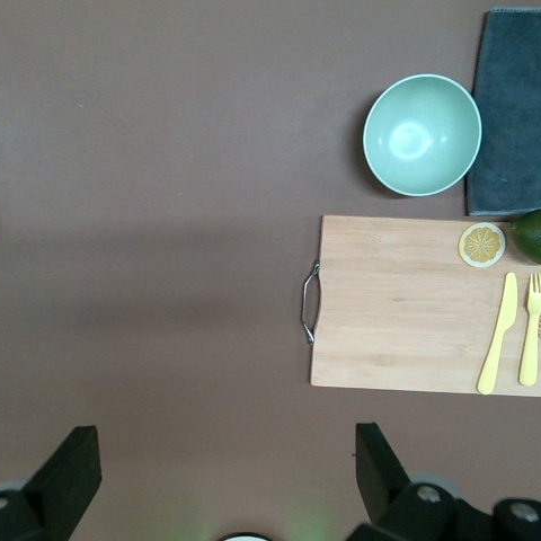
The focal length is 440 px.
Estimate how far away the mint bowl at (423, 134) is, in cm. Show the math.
Actual size ≈ 13.5 cm
Edge pixels: (422, 74), (422, 195)
Apparent size = 195 − 74 = 121 px
Distance = focal length × actual size ÷ apparent size = 440 × 13.5 ÷ 121 = 49.1 cm
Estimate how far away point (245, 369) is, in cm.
61.2
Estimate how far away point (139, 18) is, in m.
0.52
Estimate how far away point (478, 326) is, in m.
0.58
